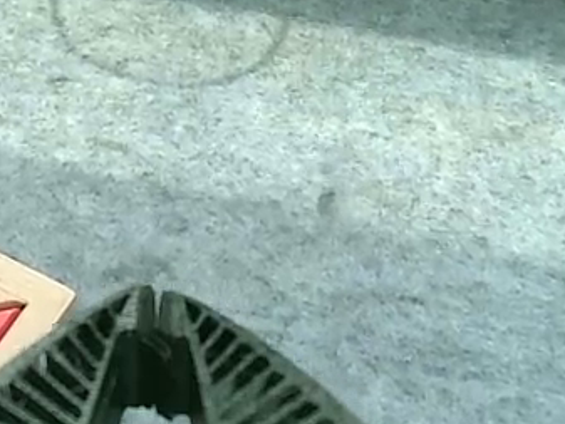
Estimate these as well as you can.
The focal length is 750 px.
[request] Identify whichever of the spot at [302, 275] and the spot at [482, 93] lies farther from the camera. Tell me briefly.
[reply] The spot at [482, 93].
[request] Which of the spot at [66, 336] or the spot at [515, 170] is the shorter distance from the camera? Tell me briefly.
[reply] Closer: the spot at [66, 336]
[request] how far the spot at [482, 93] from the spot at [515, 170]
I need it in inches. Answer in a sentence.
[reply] They're about 1.5 inches apart.
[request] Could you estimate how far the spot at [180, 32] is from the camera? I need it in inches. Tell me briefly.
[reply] About 11.3 inches from the camera.
